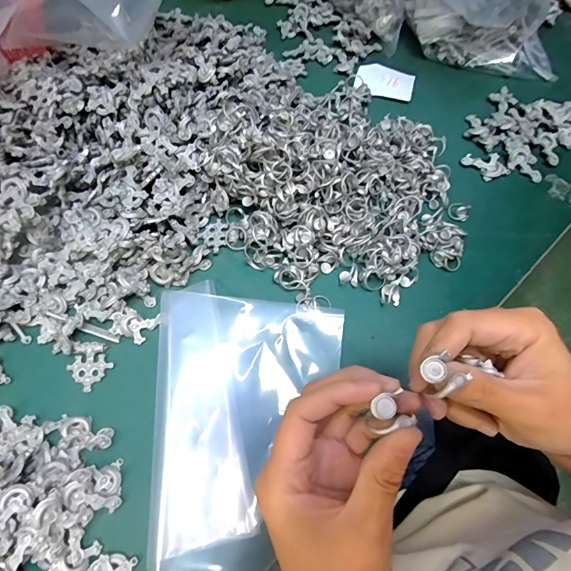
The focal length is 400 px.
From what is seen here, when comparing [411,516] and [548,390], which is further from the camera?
[411,516]

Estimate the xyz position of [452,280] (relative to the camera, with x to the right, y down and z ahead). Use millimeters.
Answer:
(171, -5, 411)

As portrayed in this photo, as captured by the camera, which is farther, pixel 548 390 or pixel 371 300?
pixel 371 300

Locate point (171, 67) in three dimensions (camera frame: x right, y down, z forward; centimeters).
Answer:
(-12.8, -24.5, 44.3)

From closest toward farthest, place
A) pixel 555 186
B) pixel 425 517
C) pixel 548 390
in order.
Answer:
1. pixel 548 390
2. pixel 425 517
3. pixel 555 186

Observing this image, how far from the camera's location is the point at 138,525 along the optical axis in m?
0.320

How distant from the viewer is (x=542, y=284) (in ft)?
4.035

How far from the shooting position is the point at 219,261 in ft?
1.356

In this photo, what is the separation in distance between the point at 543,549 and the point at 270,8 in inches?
26.96

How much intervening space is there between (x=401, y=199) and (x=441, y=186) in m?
0.050

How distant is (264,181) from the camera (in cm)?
39.8

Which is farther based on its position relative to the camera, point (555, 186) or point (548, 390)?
point (555, 186)

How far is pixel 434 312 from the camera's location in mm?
399

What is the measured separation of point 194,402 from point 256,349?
7.1cm

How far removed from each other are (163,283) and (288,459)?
255mm

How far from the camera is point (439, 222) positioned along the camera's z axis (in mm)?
417

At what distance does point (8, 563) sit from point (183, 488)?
5.14 inches

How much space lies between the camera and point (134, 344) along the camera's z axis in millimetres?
375

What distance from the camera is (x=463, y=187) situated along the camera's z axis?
449mm

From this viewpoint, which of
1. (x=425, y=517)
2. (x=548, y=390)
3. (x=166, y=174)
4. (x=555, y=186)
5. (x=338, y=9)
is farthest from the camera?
(x=338, y=9)

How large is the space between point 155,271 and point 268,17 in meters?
0.434

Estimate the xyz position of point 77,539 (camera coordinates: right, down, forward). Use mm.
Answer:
(-163, 200, 305)

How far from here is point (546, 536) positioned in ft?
0.782
